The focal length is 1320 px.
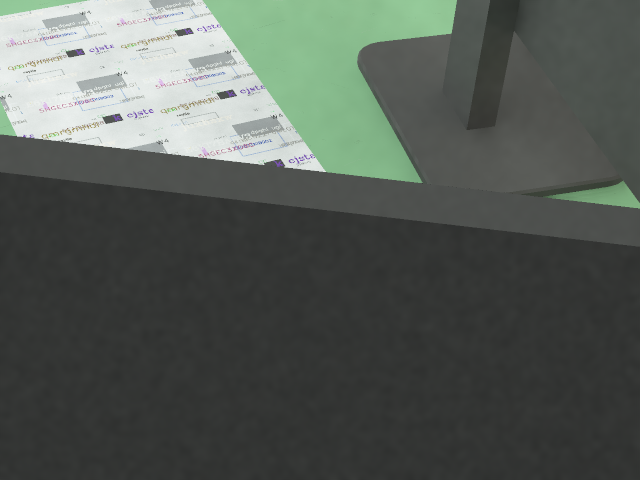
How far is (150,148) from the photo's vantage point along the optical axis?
1041 mm

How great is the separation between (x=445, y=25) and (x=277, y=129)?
22.6 cm

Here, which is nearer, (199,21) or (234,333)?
(234,333)

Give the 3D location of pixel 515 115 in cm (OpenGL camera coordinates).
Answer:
(16.1, 10.3, -109.2)

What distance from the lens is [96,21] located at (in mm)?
1169

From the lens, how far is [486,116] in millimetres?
1068

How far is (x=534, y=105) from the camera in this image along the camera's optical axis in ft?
3.62

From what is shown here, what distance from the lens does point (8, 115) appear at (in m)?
1.06

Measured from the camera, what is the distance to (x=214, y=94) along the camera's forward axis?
110.0 centimetres

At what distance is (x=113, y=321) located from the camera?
486mm

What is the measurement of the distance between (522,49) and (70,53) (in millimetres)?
393

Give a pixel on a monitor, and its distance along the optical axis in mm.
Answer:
[530,113], 1095 mm

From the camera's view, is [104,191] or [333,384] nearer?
[104,191]

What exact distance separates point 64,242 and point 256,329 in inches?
2.98

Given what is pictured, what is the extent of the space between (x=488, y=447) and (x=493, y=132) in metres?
0.59

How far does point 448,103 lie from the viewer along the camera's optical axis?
3.601 ft

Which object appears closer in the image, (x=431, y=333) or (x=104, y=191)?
(x=104, y=191)

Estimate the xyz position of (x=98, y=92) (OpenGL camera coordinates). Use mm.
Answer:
(-182, 121, -1091)
